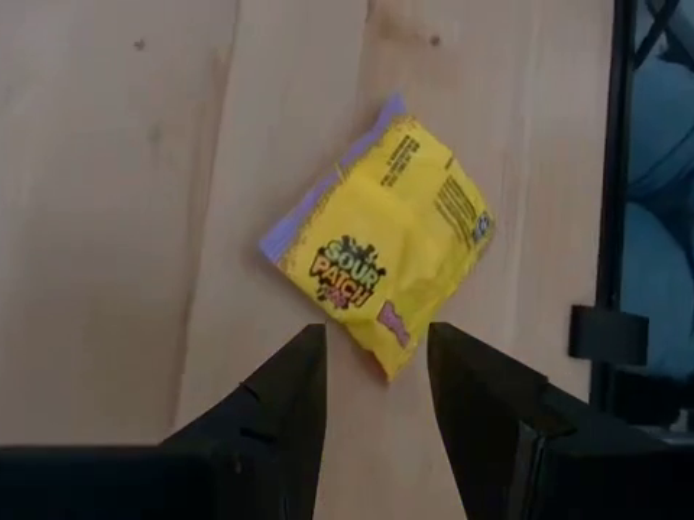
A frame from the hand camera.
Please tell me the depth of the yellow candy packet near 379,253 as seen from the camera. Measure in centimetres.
Around 15.5 centimetres
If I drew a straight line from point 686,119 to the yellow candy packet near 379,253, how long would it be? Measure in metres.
Around 0.613 metres
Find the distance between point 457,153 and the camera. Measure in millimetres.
Around 192 millimetres
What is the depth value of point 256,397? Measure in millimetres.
Around 69 millimetres
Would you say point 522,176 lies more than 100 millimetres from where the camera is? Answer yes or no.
Yes
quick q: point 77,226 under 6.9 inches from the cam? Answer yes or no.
Yes
